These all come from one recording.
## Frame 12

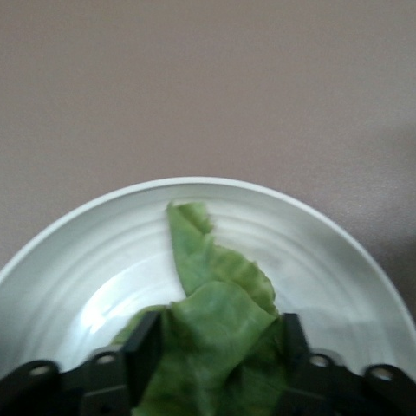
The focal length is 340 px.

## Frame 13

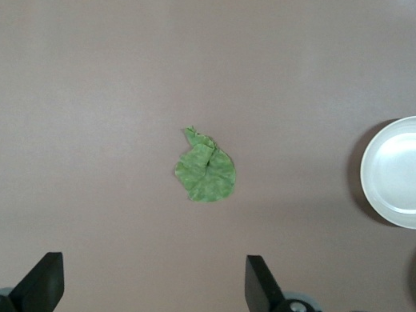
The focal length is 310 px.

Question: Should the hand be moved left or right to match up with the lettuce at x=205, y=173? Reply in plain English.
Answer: Right for the lettuce at x=205, y=173.

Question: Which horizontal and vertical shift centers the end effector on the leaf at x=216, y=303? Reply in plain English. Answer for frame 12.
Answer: 0.1 centimetres left and 2.7 centimetres up.

